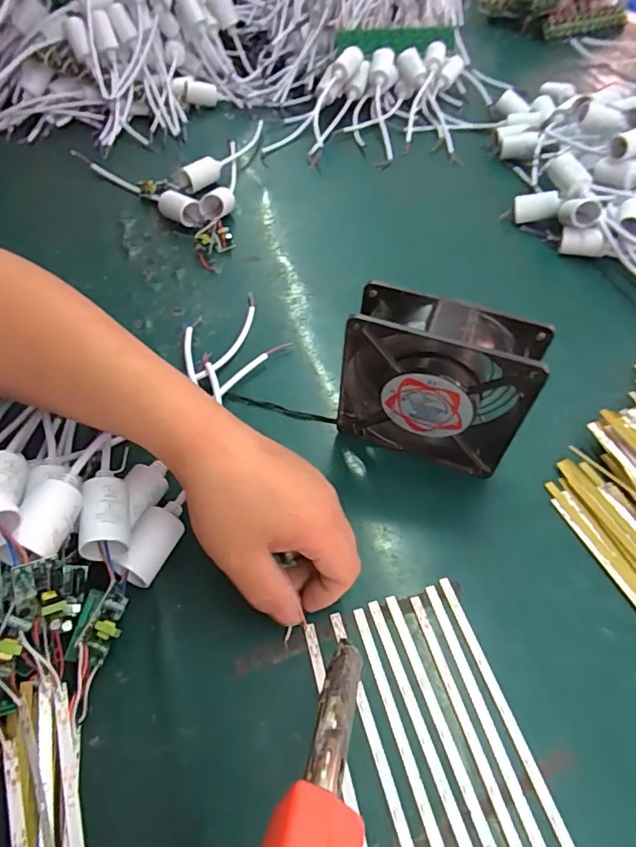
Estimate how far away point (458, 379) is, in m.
0.325
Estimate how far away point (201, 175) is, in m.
0.590
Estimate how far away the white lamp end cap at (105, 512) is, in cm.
29.9
